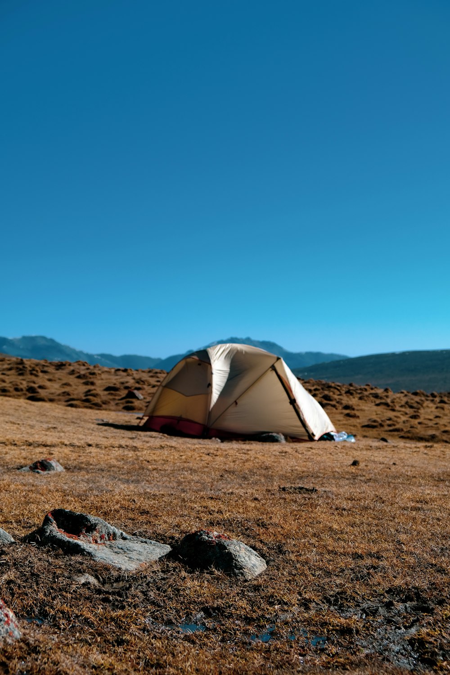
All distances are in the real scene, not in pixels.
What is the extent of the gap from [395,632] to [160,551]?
271 cm

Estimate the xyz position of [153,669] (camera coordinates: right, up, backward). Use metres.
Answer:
(-0.52, -2.40, -3.65)

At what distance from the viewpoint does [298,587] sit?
5.10m

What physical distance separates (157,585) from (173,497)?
3.64 meters

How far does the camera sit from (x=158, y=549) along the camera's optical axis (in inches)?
234

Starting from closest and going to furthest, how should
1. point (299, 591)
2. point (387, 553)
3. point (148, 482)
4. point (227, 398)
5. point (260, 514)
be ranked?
point (299, 591) → point (387, 553) → point (260, 514) → point (148, 482) → point (227, 398)

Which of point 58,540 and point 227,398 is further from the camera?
point 227,398

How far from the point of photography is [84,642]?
3922 millimetres

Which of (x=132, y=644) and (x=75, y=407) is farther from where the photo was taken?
(x=75, y=407)

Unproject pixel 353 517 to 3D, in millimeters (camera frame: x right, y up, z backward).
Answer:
(1986, -2776, -7777)

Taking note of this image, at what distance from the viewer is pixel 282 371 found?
20016mm

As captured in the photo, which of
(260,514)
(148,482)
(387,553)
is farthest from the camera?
(148,482)

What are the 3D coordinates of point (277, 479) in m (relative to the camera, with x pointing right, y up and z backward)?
(1.15, -3.13, -11.11)

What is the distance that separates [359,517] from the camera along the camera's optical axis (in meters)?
7.82

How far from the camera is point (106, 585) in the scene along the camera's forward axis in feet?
16.3

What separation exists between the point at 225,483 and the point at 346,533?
12.8 ft

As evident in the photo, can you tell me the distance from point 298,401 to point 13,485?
12808 mm

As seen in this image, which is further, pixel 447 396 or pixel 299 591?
pixel 447 396

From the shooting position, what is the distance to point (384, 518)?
7.79 metres

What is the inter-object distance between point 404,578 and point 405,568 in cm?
35

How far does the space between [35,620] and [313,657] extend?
2.28m

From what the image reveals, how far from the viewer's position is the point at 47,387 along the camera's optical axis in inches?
1293

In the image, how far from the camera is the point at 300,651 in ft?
13.1
